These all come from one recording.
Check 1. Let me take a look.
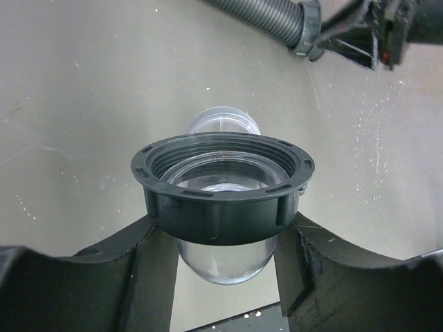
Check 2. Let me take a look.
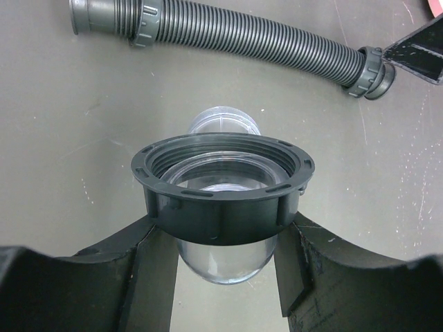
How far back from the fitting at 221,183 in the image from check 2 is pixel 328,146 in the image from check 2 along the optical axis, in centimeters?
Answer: about 24.5 cm
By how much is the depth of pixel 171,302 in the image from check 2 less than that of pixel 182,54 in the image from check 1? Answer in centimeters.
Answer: 20.0 cm
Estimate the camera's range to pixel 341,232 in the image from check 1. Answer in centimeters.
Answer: about 40.9 cm
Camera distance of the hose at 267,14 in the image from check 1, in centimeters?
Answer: about 33.1 cm
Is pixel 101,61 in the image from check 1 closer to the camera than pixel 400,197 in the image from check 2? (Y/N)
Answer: Y
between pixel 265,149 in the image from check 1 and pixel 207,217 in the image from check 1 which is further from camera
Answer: pixel 265,149 in the image from check 1
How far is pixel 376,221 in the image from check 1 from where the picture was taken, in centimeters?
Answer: about 44.0 cm
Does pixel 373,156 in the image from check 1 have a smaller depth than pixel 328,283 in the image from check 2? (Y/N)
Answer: N
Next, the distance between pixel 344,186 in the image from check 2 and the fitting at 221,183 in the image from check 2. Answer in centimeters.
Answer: about 30.3 cm
